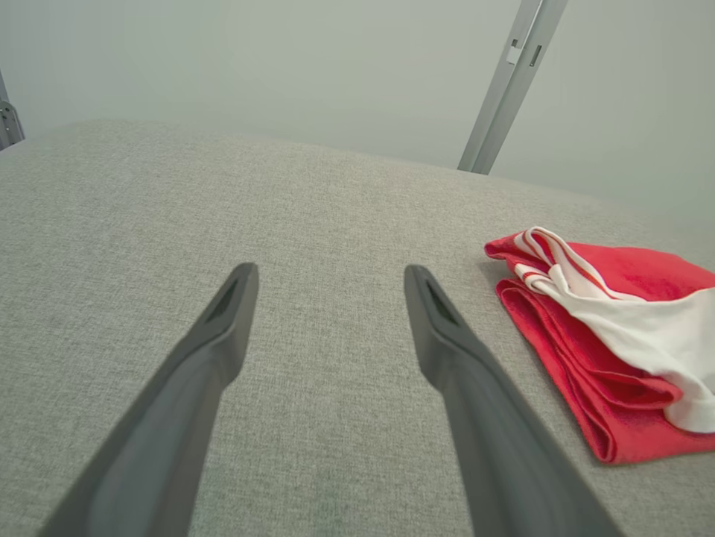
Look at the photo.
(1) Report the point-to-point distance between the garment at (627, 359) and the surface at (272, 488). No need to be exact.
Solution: It comes to 20 cm.
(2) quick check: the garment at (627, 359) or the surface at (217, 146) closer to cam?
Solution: I'd say the garment at (627, 359).
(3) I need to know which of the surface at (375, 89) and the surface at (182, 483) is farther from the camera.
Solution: The farther one is the surface at (375, 89).
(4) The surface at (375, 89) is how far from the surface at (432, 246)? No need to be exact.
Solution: 50 cm
